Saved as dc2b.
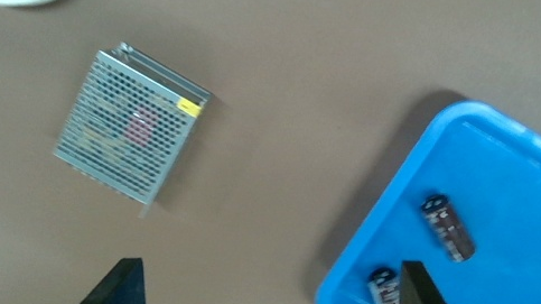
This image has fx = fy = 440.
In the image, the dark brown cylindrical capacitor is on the right.
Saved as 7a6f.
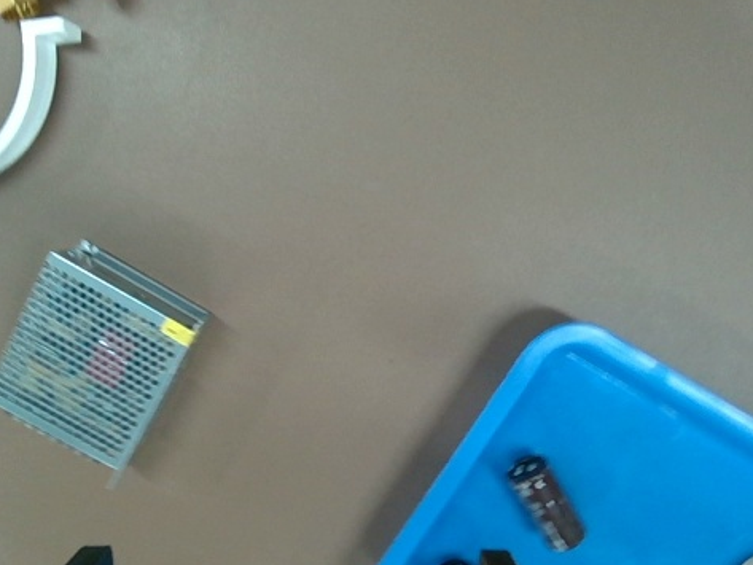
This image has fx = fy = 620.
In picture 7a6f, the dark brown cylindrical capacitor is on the right.
